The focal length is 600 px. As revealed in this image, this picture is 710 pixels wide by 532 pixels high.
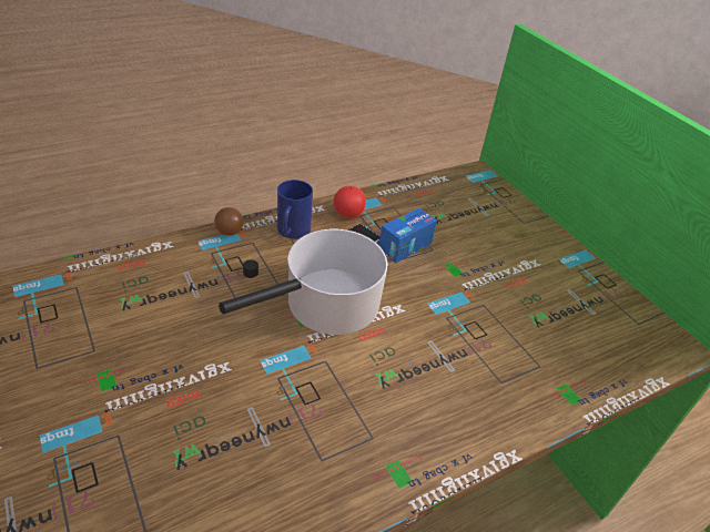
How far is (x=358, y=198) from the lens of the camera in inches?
57.34

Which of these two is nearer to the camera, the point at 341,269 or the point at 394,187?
the point at 341,269

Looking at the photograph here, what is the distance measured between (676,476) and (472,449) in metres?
1.170

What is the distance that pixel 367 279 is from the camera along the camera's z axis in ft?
4.345

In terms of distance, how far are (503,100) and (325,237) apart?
69.7cm

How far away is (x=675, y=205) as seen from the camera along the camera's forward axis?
125.7 centimetres

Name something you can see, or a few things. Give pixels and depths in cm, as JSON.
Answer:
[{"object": "box", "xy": [407, 235], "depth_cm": 135.4}, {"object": "ball", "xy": [229, 221], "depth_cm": 136.3}, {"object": "mug", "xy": [294, 211], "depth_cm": 136.8}, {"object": "pot", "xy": [328, 273], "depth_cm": 133.8}]

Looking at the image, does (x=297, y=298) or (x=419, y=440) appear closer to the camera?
(x=419, y=440)

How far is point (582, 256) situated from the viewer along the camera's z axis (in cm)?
147.3

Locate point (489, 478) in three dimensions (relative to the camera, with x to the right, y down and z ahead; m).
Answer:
(0.226, 0.357, 1.010)

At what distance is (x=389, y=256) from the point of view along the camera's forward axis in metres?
1.394

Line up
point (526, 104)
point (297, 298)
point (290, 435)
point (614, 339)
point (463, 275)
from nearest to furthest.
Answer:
point (290, 435)
point (297, 298)
point (614, 339)
point (463, 275)
point (526, 104)

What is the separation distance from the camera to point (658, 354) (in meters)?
1.251

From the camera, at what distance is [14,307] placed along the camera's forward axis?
1.186 meters

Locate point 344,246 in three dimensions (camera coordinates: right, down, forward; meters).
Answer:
(-0.023, -0.042, 1.305)

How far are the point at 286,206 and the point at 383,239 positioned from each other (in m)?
0.234

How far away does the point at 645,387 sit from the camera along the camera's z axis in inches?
46.48

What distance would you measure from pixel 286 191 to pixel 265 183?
1.432m
